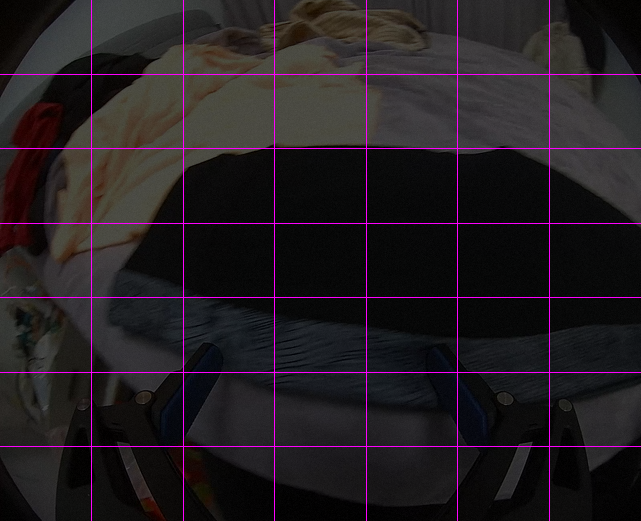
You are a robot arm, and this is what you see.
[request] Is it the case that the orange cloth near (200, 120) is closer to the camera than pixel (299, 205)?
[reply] no
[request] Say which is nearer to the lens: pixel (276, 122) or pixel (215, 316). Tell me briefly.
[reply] Pixel (215, 316) is the nearer one.
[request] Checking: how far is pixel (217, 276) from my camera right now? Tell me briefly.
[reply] Maybe 0.142 m.
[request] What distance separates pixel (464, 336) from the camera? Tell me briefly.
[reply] The depth is 0.104 m.
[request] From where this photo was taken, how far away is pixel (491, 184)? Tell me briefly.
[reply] Maybe 0.146 m.
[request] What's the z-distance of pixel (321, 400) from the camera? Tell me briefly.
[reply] 0.110 m, roughly.
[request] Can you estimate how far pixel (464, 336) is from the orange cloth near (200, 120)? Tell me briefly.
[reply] The distance is about 0.468 m.
